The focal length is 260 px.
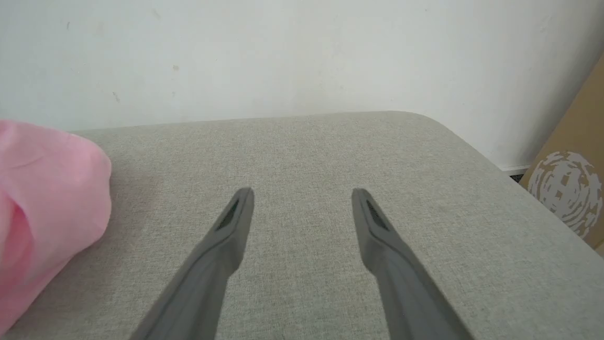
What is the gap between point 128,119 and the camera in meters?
0.520

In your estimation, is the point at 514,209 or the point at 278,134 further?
the point at 278,134

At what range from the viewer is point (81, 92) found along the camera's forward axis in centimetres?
48.4

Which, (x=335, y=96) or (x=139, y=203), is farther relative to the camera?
(x=335, y=96)

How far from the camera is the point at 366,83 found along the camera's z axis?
0.527 m

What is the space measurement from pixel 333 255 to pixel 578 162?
2.249ft

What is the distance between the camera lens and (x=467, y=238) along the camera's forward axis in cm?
20.4

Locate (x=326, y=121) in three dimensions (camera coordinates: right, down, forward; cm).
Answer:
(3.7, -7.4, 39.4)

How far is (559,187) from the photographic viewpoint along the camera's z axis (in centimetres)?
58.7

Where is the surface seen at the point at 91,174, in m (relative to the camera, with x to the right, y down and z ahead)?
(-0.163, 0.003, 0.199)

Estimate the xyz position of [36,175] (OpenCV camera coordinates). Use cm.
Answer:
(-17.2, 0.4, 16.4)

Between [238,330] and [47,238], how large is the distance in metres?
0.130

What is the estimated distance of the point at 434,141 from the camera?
0.341 meters

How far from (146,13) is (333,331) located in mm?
523

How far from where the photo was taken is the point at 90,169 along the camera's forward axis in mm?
201

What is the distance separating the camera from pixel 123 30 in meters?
0.436

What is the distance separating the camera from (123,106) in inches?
19.92

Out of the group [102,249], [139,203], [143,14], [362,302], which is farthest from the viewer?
[143,14]

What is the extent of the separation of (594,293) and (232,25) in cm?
54.2

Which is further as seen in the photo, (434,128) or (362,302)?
(434,128)

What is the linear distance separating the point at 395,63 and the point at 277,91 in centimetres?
23.5

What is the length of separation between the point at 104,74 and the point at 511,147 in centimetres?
92.5

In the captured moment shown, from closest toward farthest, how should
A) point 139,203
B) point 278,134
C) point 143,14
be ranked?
point 139,203 → point 278,134 → point 143,14
